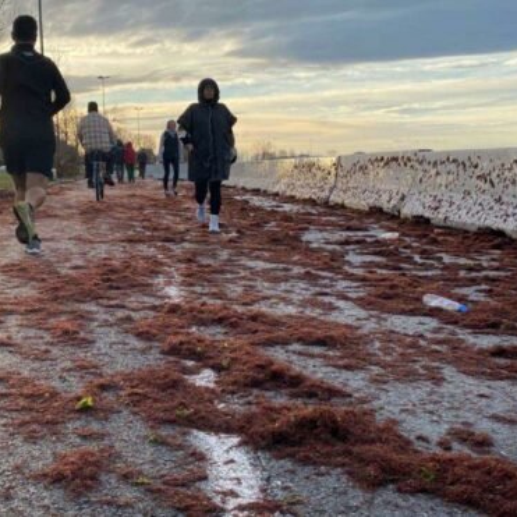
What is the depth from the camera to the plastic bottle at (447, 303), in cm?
504.1
